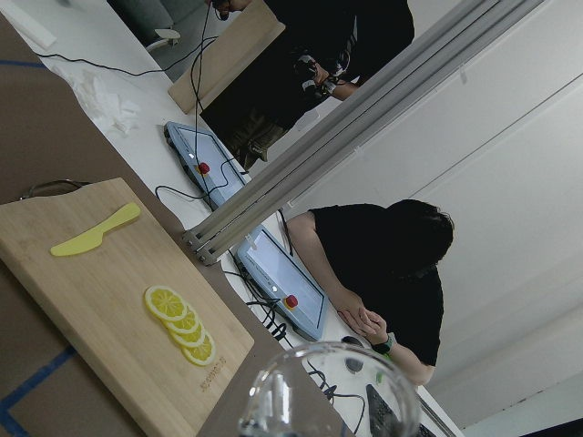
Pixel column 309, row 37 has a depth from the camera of one hundred eighteen centimetres.
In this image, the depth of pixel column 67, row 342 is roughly forty-three centimetres.
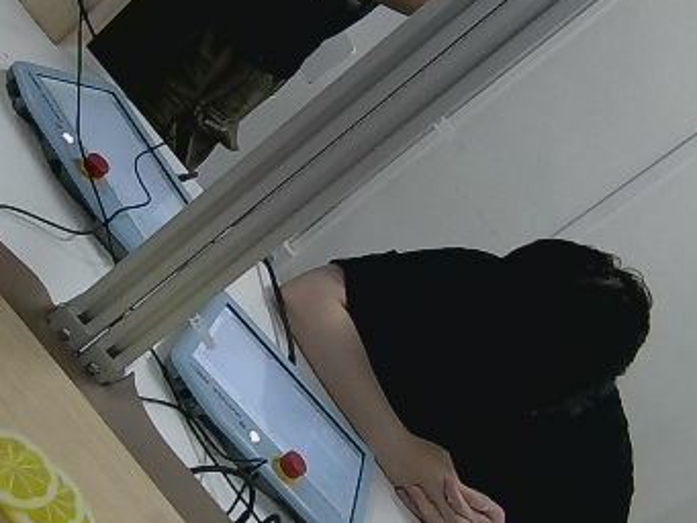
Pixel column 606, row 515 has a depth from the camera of one hundred thirty-nine centimetres.
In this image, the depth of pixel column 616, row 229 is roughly two hundred fifty-two centimetres.
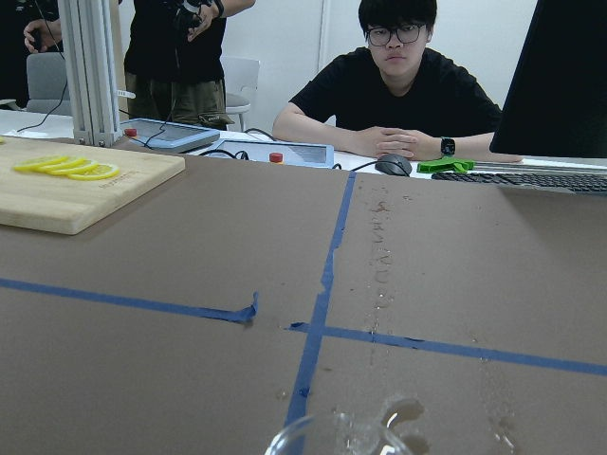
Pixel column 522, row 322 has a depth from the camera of thirty-two centimetres.
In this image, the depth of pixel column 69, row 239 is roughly forty centimetres.
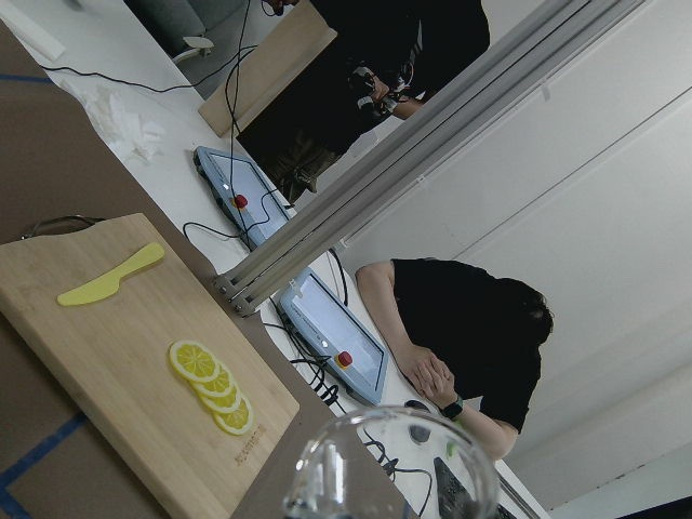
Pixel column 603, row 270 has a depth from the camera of two hundred forty-four centimetres.
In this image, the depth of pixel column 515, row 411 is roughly one hundred forty centimetres.
